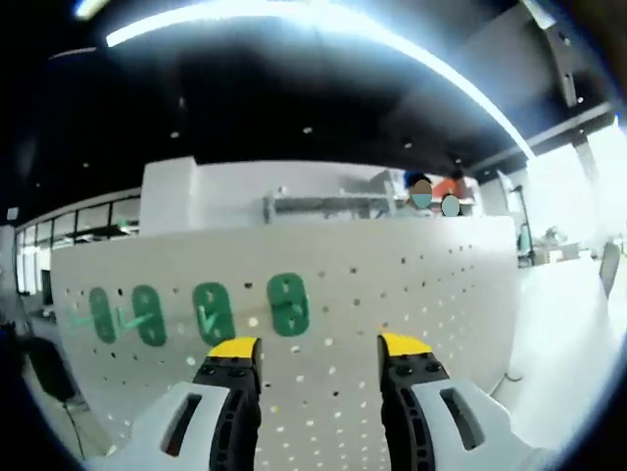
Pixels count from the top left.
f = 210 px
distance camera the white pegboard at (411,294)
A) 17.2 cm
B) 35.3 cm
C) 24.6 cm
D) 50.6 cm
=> A)
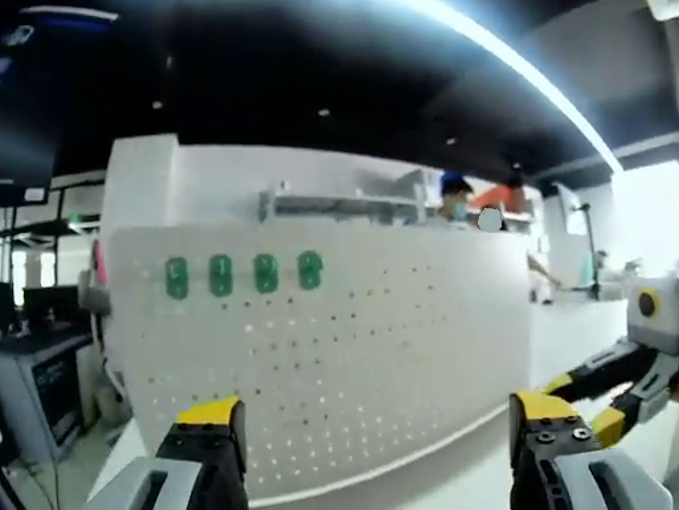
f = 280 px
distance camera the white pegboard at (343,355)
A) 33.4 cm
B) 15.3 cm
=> A)
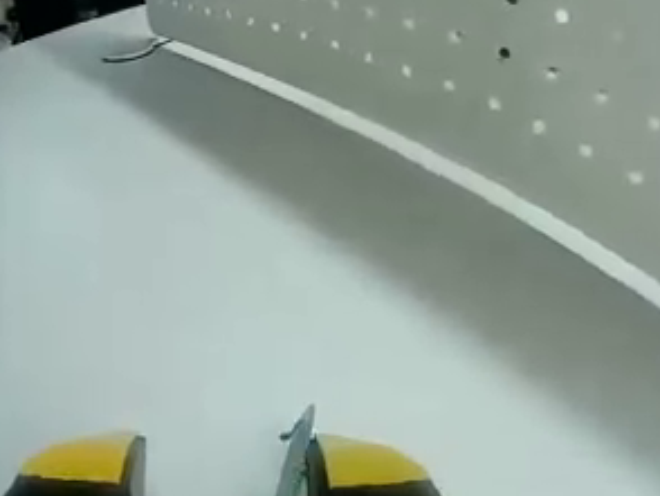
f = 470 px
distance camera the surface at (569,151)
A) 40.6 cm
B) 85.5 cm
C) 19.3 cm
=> C)
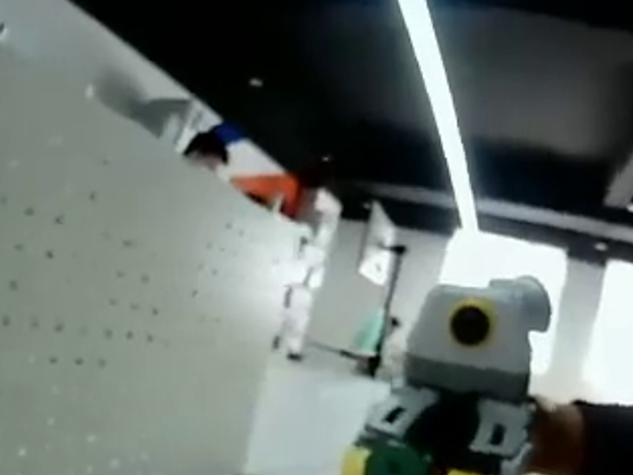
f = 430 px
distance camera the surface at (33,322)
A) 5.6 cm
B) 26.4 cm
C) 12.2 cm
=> B)
